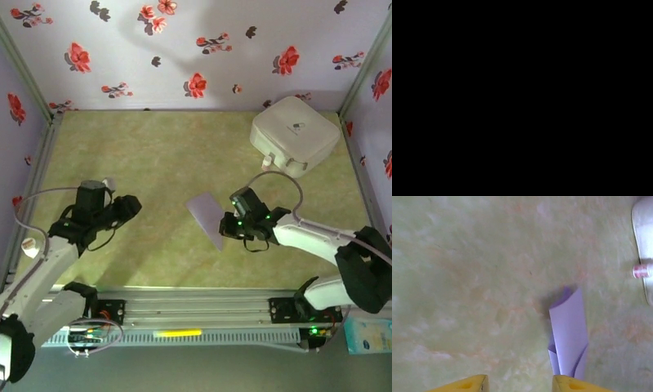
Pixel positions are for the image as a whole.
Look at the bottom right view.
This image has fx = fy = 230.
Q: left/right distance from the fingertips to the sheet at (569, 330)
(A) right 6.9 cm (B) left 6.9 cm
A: A
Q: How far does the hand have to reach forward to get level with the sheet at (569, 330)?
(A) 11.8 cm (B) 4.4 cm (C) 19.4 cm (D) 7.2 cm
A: C
